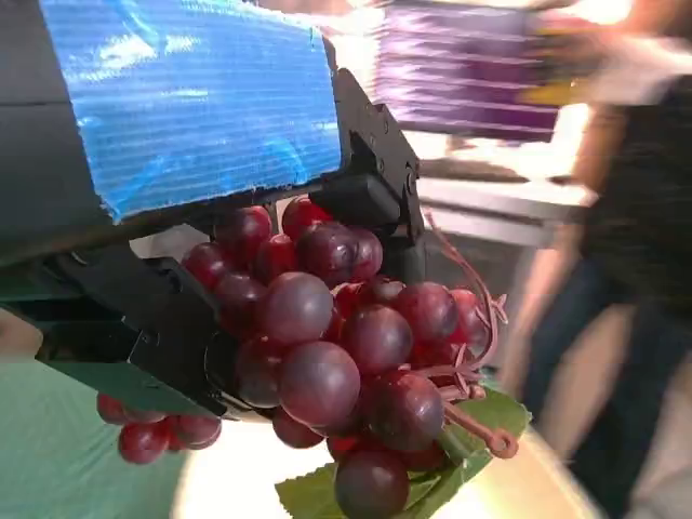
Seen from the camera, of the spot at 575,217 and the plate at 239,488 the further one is the spot at 575,217.
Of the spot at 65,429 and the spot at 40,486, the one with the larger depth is the spot at 65,429.
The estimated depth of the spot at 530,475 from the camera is 289 millimeters.
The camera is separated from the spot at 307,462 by 314 millimeters.
